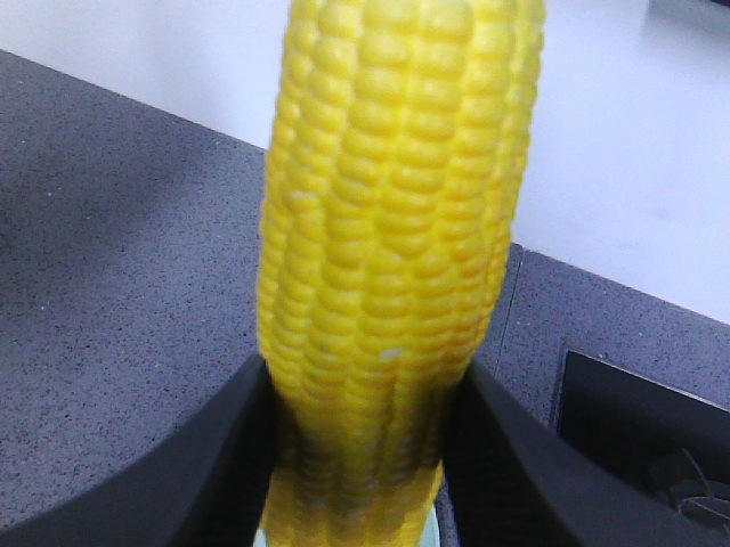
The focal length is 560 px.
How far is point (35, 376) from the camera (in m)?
0.390
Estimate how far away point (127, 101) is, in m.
0.568
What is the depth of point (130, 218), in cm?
48.5
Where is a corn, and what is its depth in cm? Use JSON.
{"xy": [396, 160], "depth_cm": 8.0}
